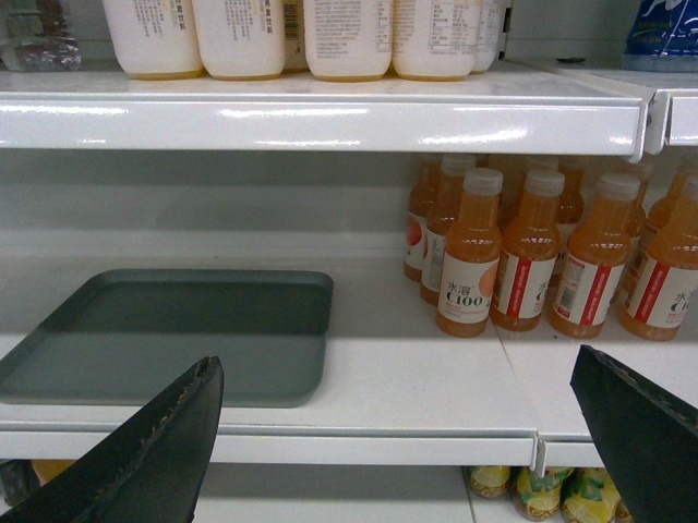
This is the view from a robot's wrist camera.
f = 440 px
Input: Who's closer to the camera, the surface at (316, 61) or the surface at (384, 231)?
Output: The surface at (316, 61).
Input: How much more depth does the surface at (517, 276) have than the surface at (131, 493)? Say it as you would aloud.
Output: Forty-four centimetres.
Input: dist the surface at (131, 493) to the surface at (489, 269)? Say it as you would aloud.
Output: Forty-seven centimetres.
Input: What's the camera depth reading for the surface at (555, 147)? Say it as you would aloud.
Output: Twenty-six centimetres.
Input: What is the true 3D distance from the surface at (79, 347) to the surface at (384, 231)? Say it as you would aloud.
Output: Forty-three centimetres.
Input: So how far away from us is the surface at (79, 347) in this picture? Say it as you would aloud.
Output: Fifty-one centimetres.
